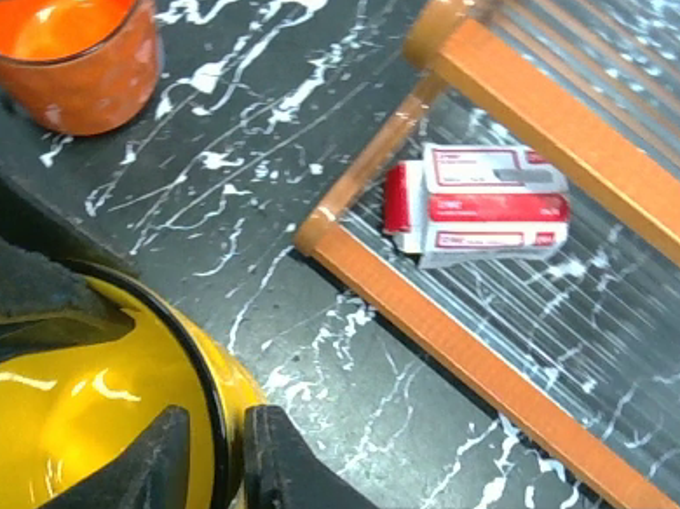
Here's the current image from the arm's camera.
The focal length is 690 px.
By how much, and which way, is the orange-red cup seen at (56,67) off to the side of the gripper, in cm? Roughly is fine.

Left by 7 centimetres

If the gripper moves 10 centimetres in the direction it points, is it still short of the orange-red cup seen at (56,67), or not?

Yes

